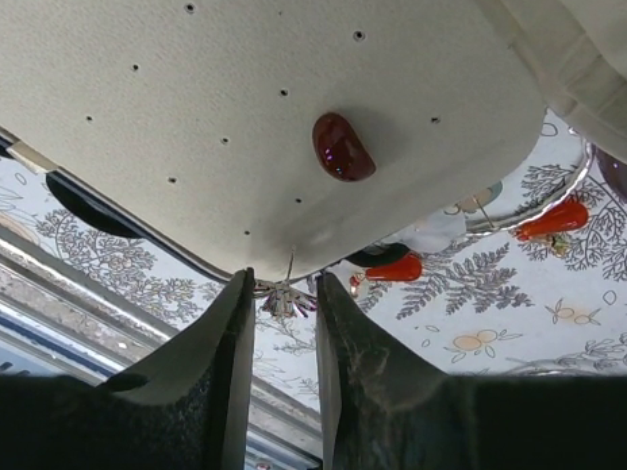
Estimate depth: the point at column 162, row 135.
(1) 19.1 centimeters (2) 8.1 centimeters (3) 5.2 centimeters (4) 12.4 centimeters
(4)
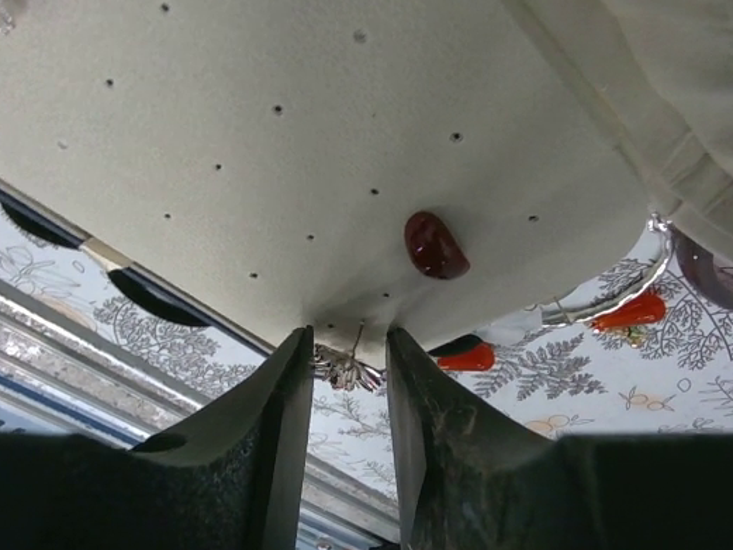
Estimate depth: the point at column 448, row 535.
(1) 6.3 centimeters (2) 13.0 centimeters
(1)
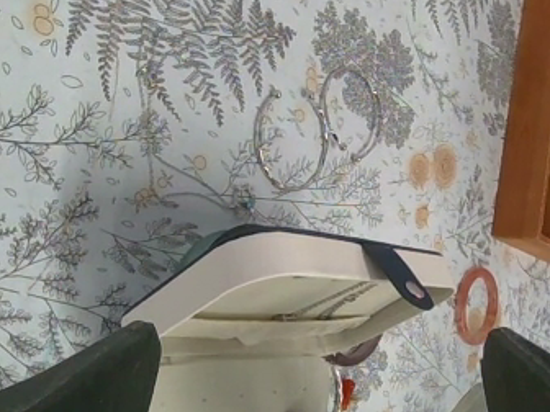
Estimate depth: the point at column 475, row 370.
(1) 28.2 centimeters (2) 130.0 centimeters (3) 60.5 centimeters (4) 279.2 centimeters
(3)
